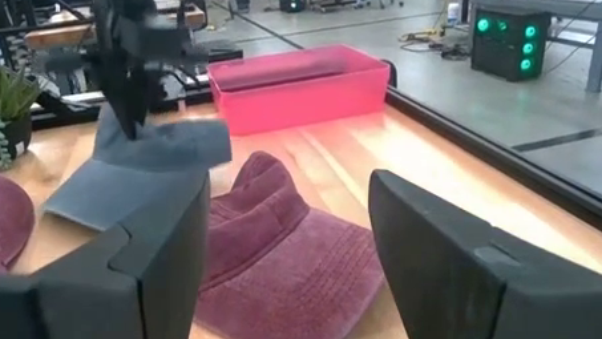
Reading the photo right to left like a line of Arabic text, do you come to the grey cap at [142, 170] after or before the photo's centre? after
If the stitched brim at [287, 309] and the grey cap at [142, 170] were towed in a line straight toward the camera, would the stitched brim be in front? yes
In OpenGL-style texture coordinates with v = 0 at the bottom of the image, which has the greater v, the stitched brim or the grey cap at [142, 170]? the grey cap
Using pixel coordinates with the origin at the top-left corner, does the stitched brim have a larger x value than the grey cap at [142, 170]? yes
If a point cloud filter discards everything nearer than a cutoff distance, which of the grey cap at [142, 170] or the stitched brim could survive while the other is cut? the grey cap
